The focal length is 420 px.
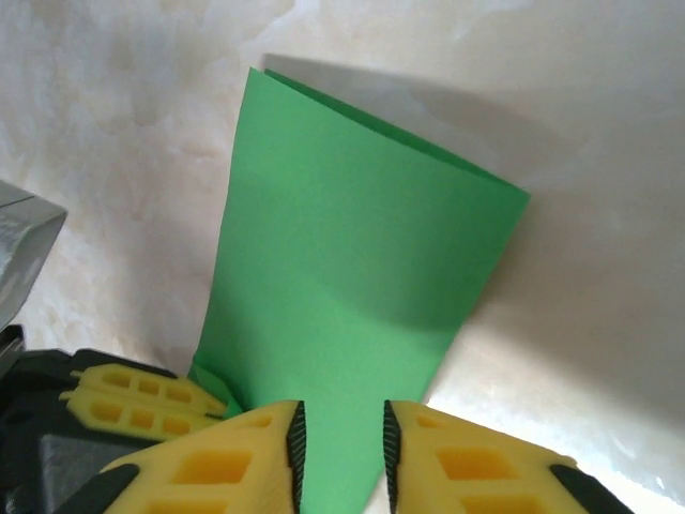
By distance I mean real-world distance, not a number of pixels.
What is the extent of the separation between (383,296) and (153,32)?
0.146 metres

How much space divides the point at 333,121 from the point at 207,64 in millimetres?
65

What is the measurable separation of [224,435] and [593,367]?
84mm

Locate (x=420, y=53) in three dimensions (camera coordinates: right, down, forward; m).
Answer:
(0.020, -0.055, 0.109)

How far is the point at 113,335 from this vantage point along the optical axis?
0.239 metres

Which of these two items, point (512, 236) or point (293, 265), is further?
point (293, 265)

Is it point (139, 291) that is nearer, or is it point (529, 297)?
point (529, 297)

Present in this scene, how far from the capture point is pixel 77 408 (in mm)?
134

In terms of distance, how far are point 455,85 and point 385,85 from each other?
0.020 meters

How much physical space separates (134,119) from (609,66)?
0.185 m

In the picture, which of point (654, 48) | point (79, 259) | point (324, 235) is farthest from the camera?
point (79, 259)

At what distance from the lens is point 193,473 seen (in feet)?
0.221

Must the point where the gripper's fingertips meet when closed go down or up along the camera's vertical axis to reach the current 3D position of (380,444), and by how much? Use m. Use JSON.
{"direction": "down", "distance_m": 0.025}

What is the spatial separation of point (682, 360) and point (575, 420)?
0.027 meters

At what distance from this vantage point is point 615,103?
87mm

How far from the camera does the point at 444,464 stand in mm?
70

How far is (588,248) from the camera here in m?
0.094

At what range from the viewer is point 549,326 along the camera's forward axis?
4.02 inches

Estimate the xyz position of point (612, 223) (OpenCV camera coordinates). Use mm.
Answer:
(59, -8, 91)

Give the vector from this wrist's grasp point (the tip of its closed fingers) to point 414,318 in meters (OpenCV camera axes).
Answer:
(0.020, -0.019, 0.028)

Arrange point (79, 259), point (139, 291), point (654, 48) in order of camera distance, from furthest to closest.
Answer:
point (79, 259) → point (139, 291) → point (654, 48)

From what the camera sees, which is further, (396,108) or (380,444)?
(380,444)

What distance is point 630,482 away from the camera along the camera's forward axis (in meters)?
0.097

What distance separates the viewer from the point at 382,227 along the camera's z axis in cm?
12.3

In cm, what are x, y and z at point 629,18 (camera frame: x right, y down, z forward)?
(5.8, -4.9, 8.4)

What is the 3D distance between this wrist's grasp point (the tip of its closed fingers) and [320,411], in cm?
6.1

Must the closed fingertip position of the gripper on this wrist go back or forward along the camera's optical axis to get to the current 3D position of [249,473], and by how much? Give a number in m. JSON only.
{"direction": "back", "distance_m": 0.031}
